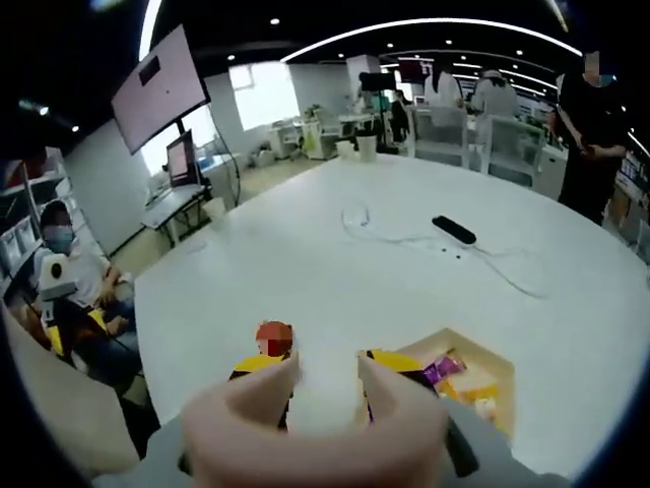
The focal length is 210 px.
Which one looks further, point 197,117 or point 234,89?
point 234,89

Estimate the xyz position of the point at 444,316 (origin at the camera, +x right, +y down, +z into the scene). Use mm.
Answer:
(174, 99, 281)

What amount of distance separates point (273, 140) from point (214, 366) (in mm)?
4728

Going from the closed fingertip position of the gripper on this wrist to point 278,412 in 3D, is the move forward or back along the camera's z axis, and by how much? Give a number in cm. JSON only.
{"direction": "back", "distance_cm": 5.2}

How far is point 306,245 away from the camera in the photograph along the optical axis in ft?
1.573

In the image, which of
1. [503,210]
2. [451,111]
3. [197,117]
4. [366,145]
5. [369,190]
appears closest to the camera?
[503,210]

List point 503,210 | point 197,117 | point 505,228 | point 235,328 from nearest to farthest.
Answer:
point 235,328
point 505,228
point 503,210
point 197,117

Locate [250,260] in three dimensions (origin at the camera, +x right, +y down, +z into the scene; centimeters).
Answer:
(-18.0, 2.2, 47.2)

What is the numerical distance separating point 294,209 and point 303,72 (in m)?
5.685

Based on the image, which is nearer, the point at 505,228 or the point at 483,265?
the point at 483,265

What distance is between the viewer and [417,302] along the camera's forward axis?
1.025ft

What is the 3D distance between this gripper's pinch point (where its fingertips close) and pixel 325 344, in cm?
17.7

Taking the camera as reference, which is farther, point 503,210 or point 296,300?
point 503,210

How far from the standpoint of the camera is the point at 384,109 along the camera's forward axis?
307.7cm

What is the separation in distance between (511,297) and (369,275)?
27.1 centimetres

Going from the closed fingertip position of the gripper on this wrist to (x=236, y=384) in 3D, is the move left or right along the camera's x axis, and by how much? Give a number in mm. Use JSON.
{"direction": "left", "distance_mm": 46}

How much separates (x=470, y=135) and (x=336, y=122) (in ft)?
8.229

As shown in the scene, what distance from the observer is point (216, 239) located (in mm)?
583

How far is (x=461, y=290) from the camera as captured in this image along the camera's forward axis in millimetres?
309

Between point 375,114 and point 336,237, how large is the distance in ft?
12.501

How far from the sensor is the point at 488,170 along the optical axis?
1.160m

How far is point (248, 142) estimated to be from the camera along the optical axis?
164.78 inches

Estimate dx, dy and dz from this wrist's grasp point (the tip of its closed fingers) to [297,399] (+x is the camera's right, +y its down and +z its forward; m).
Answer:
(-0.052, 0.134, 0.099)

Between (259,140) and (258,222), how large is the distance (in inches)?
184.24

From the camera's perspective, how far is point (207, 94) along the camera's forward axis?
0.450 meters

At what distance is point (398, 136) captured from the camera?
356.9 cm

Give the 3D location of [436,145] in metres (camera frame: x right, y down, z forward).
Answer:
(0.815, -0.800, 1.344)
